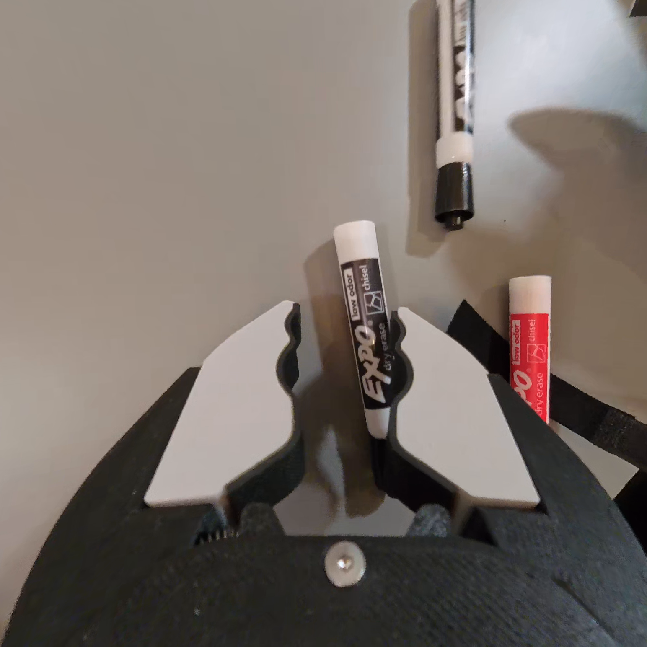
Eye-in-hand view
Looking through the camera, the point at (312, 129) is about 15.9 centimetres away.
The estimated distance from the point at (312, 129) to the point at (605, 190) is 17.2 centimetres.
The point at (11, 496) is at a depth of 13.3 centimetres.
